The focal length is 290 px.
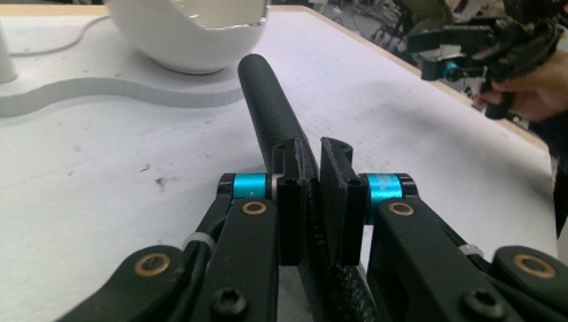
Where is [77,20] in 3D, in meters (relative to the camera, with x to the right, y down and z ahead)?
(-0.204, -0.138, 0.284)

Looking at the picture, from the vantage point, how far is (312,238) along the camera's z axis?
102 millimetres

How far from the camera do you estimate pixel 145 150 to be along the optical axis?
20.5 cm

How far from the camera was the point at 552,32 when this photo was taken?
27.2 centimetres

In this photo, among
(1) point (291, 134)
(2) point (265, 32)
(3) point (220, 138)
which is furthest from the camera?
(2) point (265, 32)

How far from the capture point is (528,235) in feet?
0.888

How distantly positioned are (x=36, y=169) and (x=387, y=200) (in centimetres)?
19.7

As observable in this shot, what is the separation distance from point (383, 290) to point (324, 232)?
0.032m

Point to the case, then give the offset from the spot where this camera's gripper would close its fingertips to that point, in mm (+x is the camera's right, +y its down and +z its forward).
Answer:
[268,101], offset (-19, -44, 65)

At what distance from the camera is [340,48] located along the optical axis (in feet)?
1.629

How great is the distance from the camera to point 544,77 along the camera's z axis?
286 millimetres

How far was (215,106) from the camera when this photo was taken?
10.50 inches

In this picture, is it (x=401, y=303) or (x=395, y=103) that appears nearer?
(x=401, y=303)

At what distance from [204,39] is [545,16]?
0.325m

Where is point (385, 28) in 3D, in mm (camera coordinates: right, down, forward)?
(1084, -1420, 3110)

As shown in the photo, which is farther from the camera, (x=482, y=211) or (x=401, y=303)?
(x=482, y=211)

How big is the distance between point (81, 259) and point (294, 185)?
0.413ft

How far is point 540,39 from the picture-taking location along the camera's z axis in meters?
0.271
